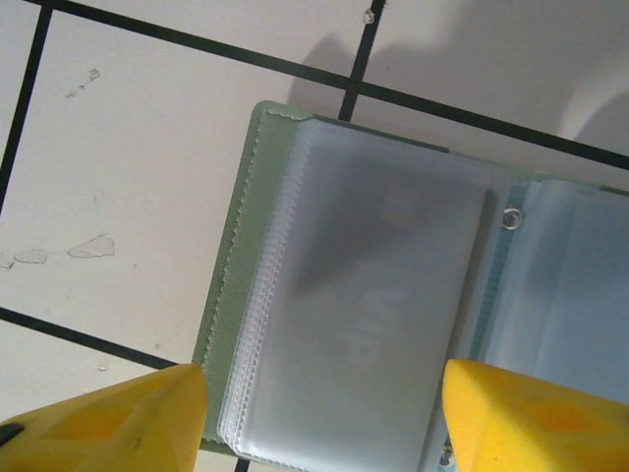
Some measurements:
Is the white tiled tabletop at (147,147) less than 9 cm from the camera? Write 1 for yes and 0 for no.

0

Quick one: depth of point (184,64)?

12.0 cm.

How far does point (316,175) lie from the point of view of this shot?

10.8 cm.

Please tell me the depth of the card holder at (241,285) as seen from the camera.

11.1 cm.

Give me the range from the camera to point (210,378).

11.3 cm.

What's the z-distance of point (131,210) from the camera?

12.2 cm.

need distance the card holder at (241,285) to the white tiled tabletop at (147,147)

5.3 cm.

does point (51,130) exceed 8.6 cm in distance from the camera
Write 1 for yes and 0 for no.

1

